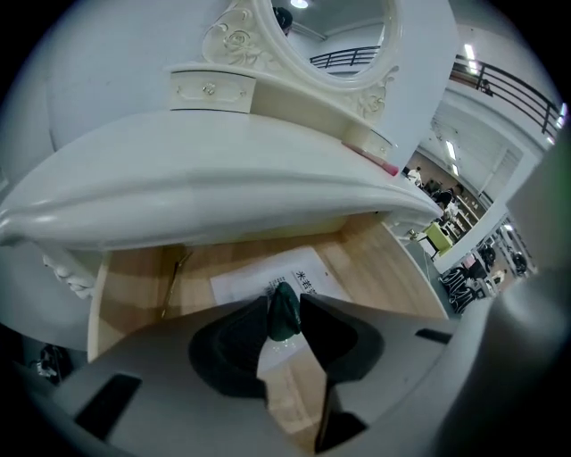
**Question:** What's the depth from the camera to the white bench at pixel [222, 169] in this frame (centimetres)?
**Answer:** Roughly 4.0 cm from the viewpoint.

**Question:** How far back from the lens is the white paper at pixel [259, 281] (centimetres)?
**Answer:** Approximately 14.5 cm.

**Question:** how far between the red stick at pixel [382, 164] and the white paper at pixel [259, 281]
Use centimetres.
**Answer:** 25.1 cm

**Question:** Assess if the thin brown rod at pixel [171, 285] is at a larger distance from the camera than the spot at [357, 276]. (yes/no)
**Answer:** no

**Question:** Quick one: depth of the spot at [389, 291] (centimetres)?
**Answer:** 15.9 cm, roughly.

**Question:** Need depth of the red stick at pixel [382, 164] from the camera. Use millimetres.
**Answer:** 177 mm or so.

